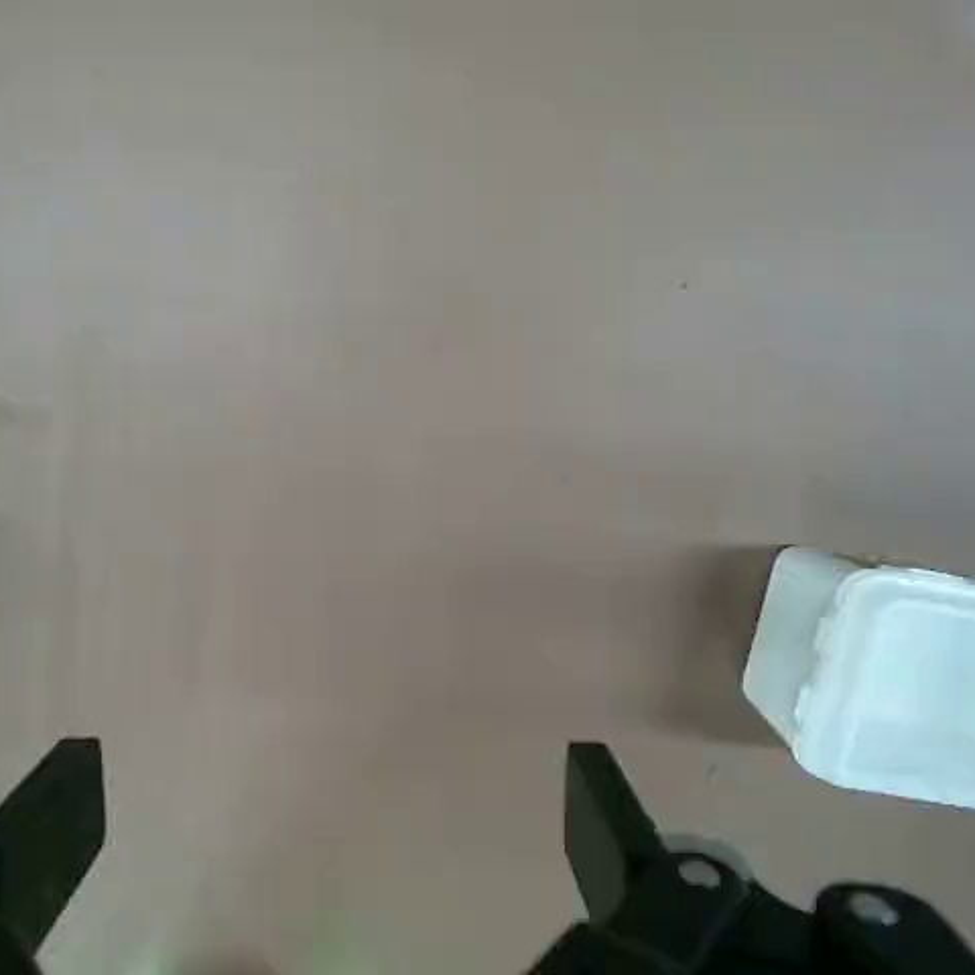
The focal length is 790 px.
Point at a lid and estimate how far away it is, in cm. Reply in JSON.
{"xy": [913, 709], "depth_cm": 50.8}
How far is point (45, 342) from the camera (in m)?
0.60
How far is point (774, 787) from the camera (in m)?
0.66
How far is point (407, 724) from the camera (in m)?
0.66
